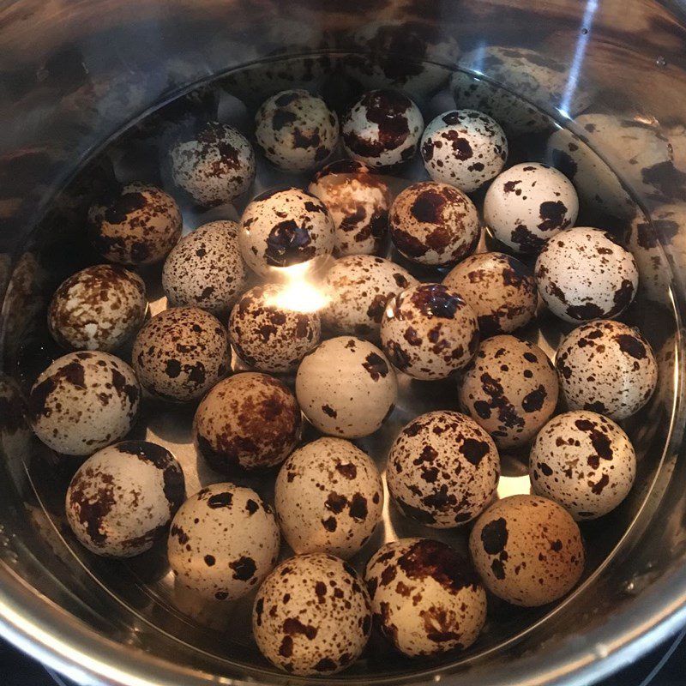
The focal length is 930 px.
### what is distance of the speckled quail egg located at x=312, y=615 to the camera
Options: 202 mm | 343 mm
202 mm

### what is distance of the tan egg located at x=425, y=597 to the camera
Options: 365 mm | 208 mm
208 mm

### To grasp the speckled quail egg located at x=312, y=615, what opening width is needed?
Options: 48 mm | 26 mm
26 mm

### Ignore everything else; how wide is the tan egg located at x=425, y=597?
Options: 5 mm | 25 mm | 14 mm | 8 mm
25 mm

